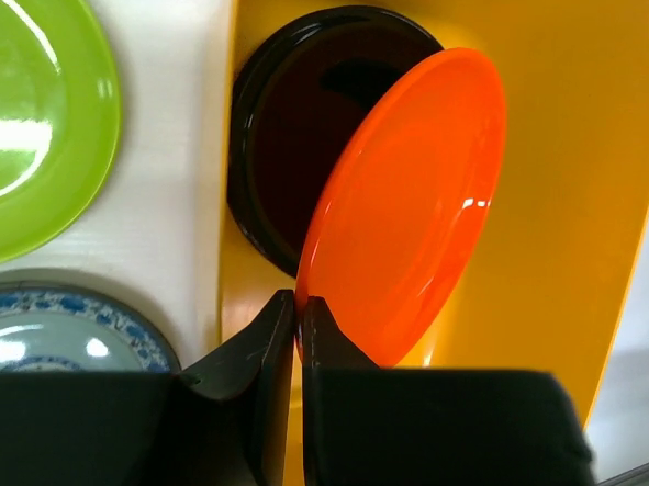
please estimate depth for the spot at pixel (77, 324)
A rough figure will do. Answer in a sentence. The distance from the camera to the spot at pixel (77, 324) comes out to 218 mm.
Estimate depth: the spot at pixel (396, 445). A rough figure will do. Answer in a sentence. The spot at pixel (396, 445) is at a depth of 31 mm.
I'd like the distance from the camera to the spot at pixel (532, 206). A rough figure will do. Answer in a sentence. As far as I can tell, the spot at pixel (532, 206) is 258 mm from the camera.
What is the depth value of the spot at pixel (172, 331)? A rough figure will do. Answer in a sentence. The spot at pixel (172, 331) lies at roughly 245 mm from the camera.
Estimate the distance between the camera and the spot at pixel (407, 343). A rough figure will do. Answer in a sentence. The distance between the lens and the spot at pixel (407, 343) is 220 mm.
